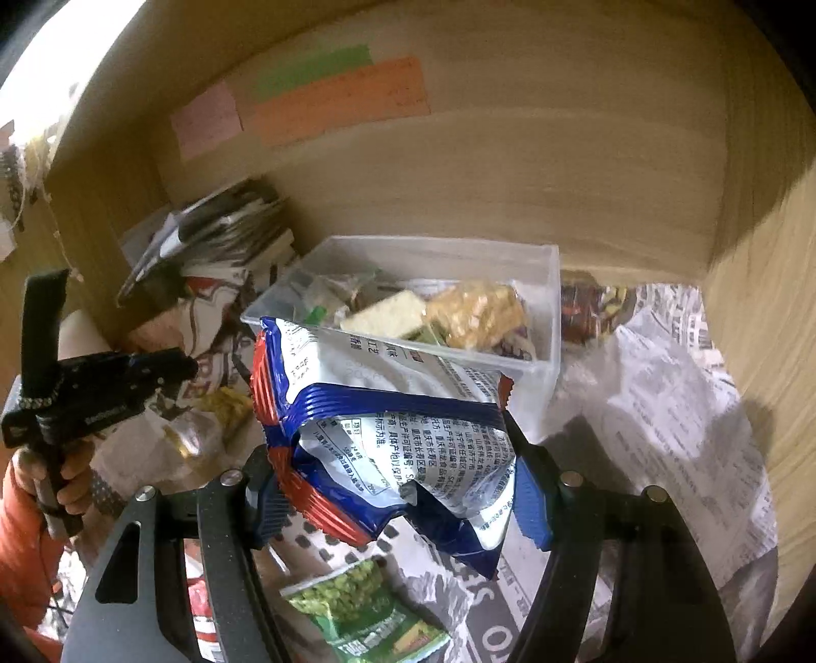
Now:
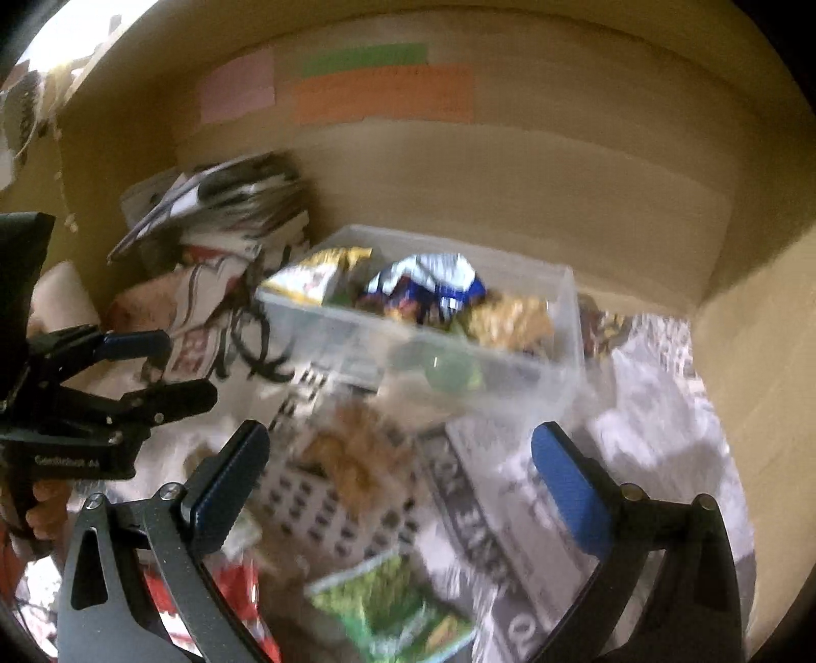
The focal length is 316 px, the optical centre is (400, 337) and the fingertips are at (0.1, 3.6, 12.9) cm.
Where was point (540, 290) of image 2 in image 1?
[528, 275]
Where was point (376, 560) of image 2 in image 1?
[353, 564]
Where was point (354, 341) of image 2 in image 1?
[331, 355]
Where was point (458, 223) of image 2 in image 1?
[433, 217]
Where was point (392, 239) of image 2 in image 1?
[373, 244]
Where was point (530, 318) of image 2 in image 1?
[498, 310]
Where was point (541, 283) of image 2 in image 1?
[530, 267]
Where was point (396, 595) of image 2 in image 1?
[366, 598]
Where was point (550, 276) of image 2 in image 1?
[538, 258]
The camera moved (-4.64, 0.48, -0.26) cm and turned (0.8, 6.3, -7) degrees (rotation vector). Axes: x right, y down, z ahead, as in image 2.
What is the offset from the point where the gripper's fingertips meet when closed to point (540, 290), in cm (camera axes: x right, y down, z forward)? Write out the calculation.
Same point in image 1: (528, 275)
Lens distortion: small
Without the rotation = (528, 275) rotated by (-0.8, -6.3, 7) degrees = (495, 295)
Disparity in x = 495 - 540 = -45 px
Pixels from centre = 495 - 400 = 95 px
Depth = (focal length · move right - pixels from centre · move ahead) / disparity = (316 · (-4.64) - 95 · (-0.26)) / (-45) = (-1466.24 - (-24.7)) / (-45) = -1441.54 / (-45) = 32.0 cm
Right of the camera ≈ 15.4 cm
Down from the camera ≈ -5.1 cm
Offset = (right, down, depth) - fingertips = (15.4, -5.1, 32.0) - (0.1, 3.6, 12.9) = (15.3, -8.7, 19.1) cm
Between the fingers? no
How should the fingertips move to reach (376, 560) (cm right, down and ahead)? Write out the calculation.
Same point in image 1: (353, 564)
Lens distortion: too large to triangulate
Depth by eye ≈ 14.1 cm
Right of the camera ≈ -1.3 cm
Down from the camera ≈ 12.3 cm
Offset = (right, down, depth) - fingertips = (-1.3, 12.3, 14.1) - (0.1, 3.6, 12.9) = (-1.4, 8.7, 1.2) cm
Between the fingers? no
